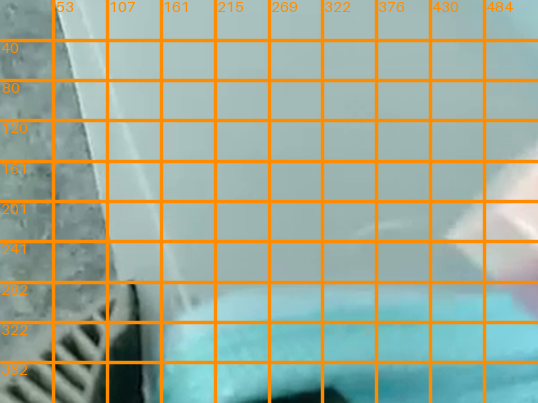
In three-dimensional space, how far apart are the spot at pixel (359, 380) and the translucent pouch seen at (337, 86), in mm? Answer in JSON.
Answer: {"result_mm": 112}
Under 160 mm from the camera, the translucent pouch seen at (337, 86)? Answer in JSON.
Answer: {"result": false}
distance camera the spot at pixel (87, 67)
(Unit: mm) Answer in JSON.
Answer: {"result_mm": 194}
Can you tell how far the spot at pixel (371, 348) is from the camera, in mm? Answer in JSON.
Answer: {"result_mm": 106}
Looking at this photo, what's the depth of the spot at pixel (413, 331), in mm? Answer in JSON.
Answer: {"result_mm": 109}
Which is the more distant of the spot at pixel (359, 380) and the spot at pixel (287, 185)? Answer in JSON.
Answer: {"result": "spot at pixel (287, 185)"}
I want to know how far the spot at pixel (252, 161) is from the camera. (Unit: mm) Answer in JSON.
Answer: {"result_mm": 182}
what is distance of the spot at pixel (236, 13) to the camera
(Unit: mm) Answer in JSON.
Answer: {"result_mm": 213}
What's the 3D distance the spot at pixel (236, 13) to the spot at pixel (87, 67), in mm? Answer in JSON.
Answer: {"result_mm": 44}
